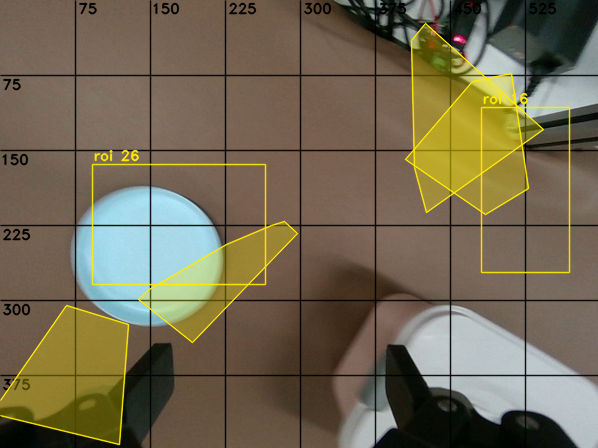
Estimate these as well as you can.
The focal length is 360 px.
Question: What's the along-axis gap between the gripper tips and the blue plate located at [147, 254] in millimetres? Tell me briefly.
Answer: About 323 mm.

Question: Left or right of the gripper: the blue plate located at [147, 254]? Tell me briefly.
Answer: The answer is left.

